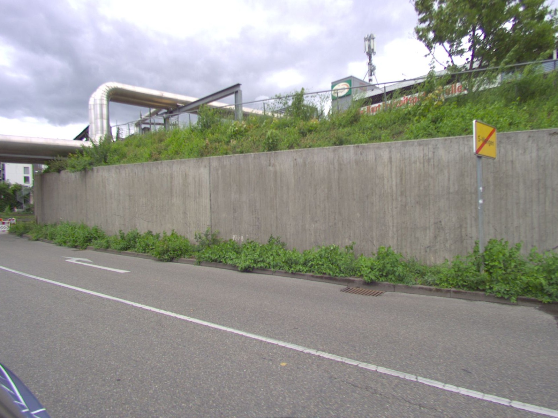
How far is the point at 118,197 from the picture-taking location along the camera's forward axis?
15.9 meters

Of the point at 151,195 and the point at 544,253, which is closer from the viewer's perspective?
the point at 544,253

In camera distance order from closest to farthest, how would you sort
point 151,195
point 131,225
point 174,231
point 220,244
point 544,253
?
point 544,253 < point 220,244 < point 174,231 < point 151,195 < point 131,225

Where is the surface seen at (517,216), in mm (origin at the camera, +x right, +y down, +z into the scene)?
(4660, 141, 6718)

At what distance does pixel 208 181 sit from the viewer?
1199cm

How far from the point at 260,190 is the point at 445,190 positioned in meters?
5.22

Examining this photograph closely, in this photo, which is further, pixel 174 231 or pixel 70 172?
pixel 70 172

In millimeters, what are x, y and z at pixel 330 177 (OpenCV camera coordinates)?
(1358, -812, 9171)

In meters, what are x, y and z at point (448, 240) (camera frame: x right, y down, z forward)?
(3.68, 0.66, 7.50)

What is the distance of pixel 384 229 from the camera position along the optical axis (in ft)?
27.4

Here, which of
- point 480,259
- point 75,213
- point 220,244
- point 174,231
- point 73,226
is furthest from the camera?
point 75,213

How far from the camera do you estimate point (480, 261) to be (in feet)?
20.5

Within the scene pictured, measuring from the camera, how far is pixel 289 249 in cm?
1000

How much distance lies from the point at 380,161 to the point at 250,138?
256 inches

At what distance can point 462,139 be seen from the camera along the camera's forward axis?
727 cm

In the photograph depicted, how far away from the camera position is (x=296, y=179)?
979 cm

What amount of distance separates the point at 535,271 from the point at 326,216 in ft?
15.4

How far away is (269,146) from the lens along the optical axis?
10765 mm

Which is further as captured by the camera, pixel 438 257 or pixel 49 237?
pixel 49 237

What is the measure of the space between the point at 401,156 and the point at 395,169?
319 millimetres

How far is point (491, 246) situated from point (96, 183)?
56.0 ft

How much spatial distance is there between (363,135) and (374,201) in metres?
2.64

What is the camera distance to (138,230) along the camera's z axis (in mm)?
14029
